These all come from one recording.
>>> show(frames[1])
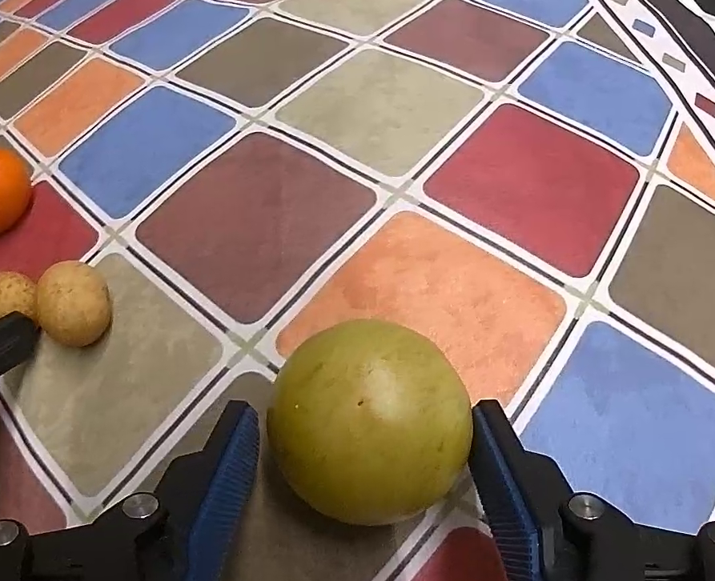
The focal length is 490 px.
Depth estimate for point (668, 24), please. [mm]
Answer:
235
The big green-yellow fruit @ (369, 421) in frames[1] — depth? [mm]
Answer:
94
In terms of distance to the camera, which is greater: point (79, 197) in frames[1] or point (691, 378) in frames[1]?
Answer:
point (79, 197) in frames[1]
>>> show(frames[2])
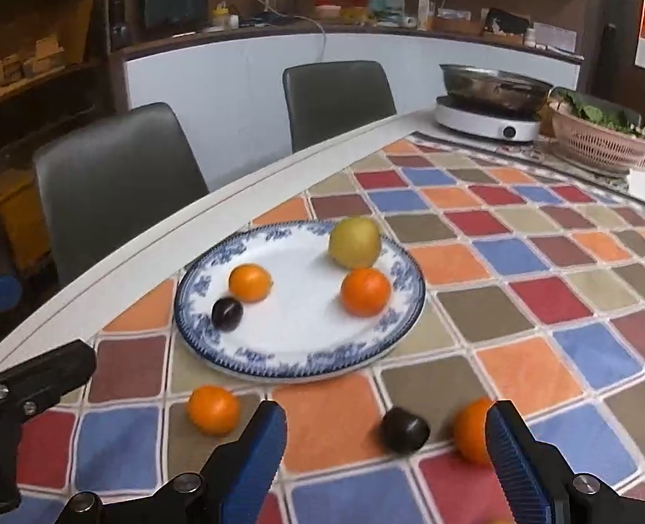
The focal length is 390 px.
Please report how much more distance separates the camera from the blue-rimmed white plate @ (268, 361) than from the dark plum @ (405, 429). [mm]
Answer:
63
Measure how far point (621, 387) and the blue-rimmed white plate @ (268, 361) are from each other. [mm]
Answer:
272
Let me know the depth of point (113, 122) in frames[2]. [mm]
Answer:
734
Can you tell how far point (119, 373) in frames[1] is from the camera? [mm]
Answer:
145
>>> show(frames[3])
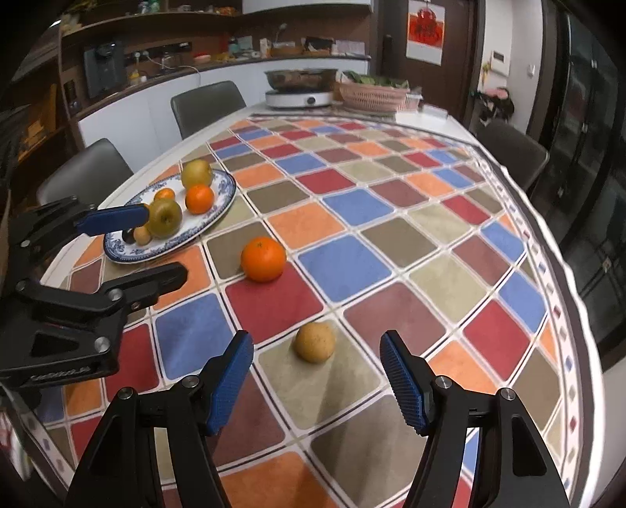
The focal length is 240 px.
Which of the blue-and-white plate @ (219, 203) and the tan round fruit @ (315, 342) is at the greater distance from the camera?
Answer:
blue-and-white plate
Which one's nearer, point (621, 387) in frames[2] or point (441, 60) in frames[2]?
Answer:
point (621, 387) in frames[2]
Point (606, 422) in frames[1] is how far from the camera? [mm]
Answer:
128
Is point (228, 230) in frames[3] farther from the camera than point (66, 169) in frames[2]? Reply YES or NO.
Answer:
NO
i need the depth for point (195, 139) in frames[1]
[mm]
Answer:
197
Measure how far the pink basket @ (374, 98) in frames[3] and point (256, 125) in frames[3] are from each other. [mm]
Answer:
355
